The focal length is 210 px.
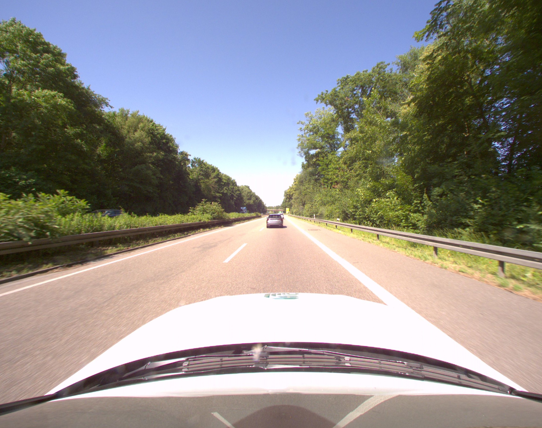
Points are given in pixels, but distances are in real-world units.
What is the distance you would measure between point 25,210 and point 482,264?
510 inches

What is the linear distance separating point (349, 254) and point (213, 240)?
7748 millimetres

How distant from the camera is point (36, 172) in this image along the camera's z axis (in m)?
22.8

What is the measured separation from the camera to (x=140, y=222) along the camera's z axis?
11437 millimetres

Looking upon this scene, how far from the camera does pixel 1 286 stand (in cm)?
497

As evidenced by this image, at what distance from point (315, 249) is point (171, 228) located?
9.60m

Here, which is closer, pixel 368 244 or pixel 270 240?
pixel 368 244

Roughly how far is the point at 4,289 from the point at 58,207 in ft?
15.8

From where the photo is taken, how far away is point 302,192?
5797 cm

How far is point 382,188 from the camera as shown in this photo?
578 inches

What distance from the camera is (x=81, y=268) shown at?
6.38m

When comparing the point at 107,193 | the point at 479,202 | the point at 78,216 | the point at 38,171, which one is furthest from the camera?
the point at 107,193

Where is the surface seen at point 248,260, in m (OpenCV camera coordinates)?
(-0.72, 1.48, 6.93)

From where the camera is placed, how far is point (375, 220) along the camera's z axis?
14395mm

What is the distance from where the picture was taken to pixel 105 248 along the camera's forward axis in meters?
8.79

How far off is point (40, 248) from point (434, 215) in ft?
46.0

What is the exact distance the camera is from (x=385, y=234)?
9503 mm

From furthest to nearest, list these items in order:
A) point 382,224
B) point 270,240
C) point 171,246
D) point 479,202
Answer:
point 382,224 → point 270,240 → point 171,246 → point 479,202

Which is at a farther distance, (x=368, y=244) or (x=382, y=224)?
(x=382, y=224)

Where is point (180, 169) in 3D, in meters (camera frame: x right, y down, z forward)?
(-21.80, -10.65, 52.43)

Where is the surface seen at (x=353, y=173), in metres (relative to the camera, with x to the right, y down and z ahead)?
(9.45, -4.51, 24.08)

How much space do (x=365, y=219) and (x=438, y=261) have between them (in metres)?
10.1

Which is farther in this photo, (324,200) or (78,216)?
(324,200)
